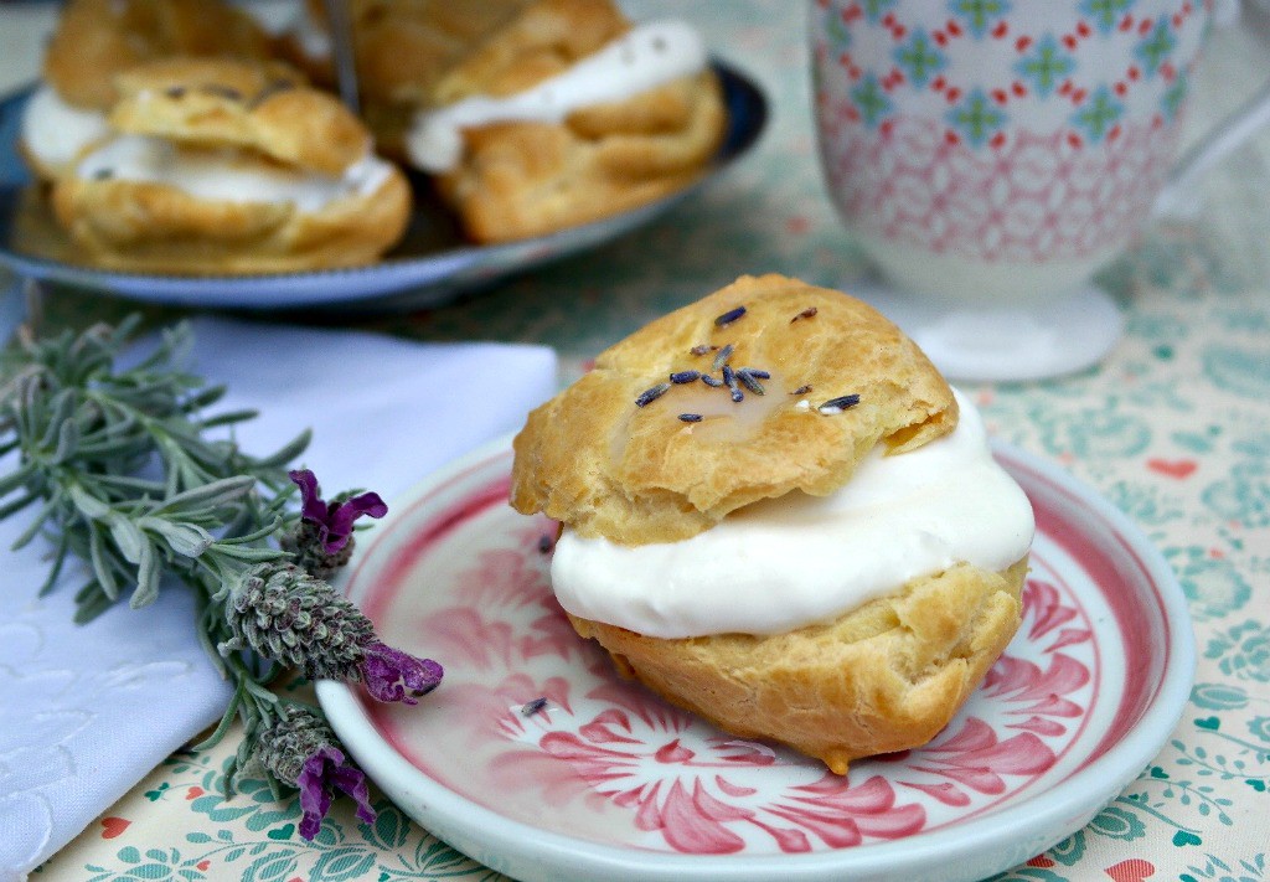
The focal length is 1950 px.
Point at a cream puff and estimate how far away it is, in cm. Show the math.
Location: (781, 520)
Opposite edges: (576, 382), (991, 665)
Span in pixels = √((991 - 576)² + (665 - 382)²) = 502 px
Physical span ≈ 8.2 cm
Distance from the camera = focal length × physical span / span in pixels = 1950 × 8.2 / 502 = 31.9 cm
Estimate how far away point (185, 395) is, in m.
0.41
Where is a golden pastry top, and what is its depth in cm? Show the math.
Location: (718, 438)
Opposite edges: (512, 476), (923, 355)
Span in pixels = √((923 - 512)² + (476 - 355)²) = 428 px
Physical span ≈ 7.2 cm
Distance from the camera = focal length × physical span / span in pixels = 1950 × 7.2 / 428 = 32.8 cm
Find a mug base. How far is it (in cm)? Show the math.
Location: (1003, 333)
Opposite edges: (846, 288), (1118, 339)
Span in pixels = √((1118 - 846)² + (339 - 288)²) = 277 px
Physical span ≈ 6.8 cm
Distance from the camera = focal length × physical span / span in pixels = 1950 × 6.8 / 277 = 47.9 cm
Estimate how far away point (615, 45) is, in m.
0.52
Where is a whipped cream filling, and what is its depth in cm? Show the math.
Location: (810, 546)
Opposite edges: (567, 607), (1020, 491)
Span in pixels = √((1020 - 567)² + (607 - 491)²) = 468 px
Physical span ≈ 7.6 cm
Distance from the camera = focal length × physical span / span in pixels = 1950 × 7.6 / 468 = 31.7 cm
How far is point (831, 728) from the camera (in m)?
0.31
